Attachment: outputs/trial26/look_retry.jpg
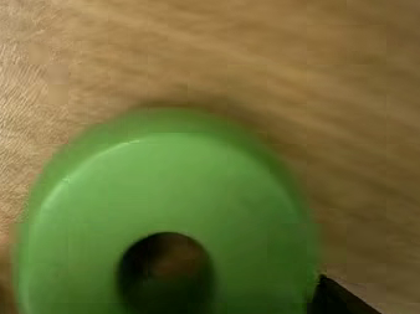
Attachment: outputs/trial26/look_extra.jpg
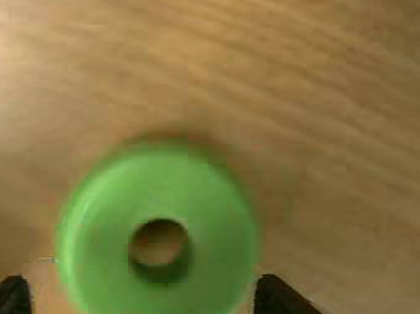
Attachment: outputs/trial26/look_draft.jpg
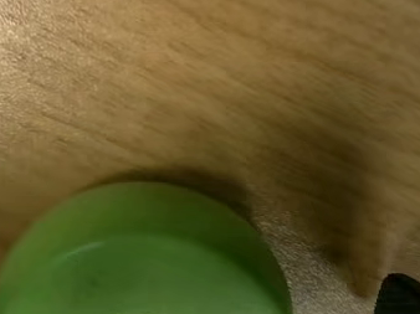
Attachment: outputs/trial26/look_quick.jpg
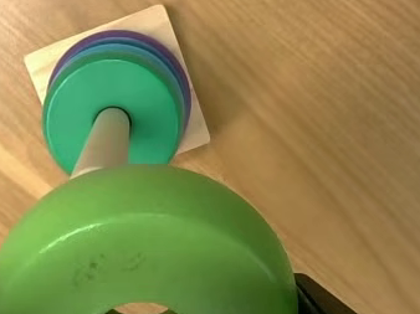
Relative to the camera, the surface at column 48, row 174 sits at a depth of 29.1 centimeters.
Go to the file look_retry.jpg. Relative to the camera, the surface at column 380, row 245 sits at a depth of 10.5 centimeters.
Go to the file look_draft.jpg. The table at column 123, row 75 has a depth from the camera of 8.2 centimeters.
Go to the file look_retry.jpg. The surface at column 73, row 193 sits 7.2 centimeters from the camera.
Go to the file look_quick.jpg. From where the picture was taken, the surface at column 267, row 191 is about 31.9 centimeters away.
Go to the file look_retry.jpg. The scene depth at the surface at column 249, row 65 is 9.3 centimeters.
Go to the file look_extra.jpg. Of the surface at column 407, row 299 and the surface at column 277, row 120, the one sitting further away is the surface at column 407, row 299.
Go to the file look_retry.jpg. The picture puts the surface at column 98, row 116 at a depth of 9.1 centimeters.
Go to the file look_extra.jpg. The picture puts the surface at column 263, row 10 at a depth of 13.4 centimeters.
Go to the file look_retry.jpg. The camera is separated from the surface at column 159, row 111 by 8.8 centimeters.
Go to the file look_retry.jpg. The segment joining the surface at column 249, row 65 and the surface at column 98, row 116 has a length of 3.0 centimeters.
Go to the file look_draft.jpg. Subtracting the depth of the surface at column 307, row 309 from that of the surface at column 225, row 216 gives -2.2 centimeters.
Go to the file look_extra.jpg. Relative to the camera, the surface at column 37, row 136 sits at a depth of 13.4 centimeters.
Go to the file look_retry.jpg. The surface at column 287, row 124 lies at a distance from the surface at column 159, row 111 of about 2.6 centimeters.
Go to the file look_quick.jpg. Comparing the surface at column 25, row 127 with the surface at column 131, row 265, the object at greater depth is the surface at column 25, row 127.
